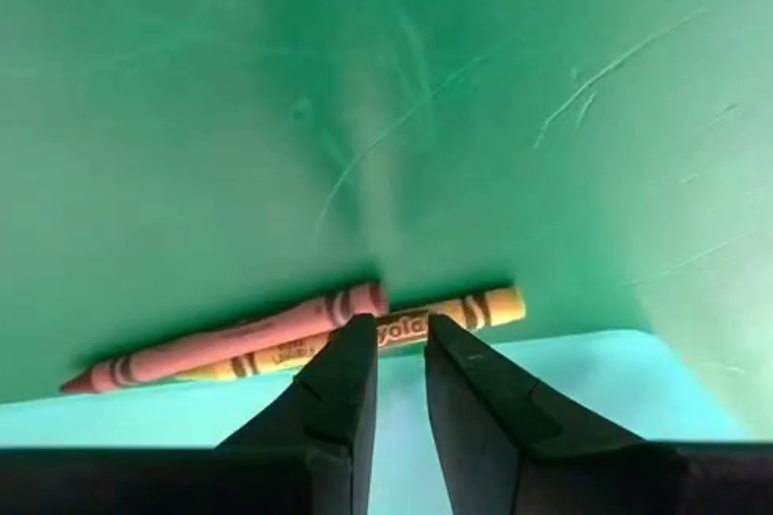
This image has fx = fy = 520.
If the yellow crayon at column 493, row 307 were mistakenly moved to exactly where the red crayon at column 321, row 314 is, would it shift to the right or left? left
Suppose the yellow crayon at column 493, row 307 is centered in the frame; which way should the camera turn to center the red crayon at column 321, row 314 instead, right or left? left
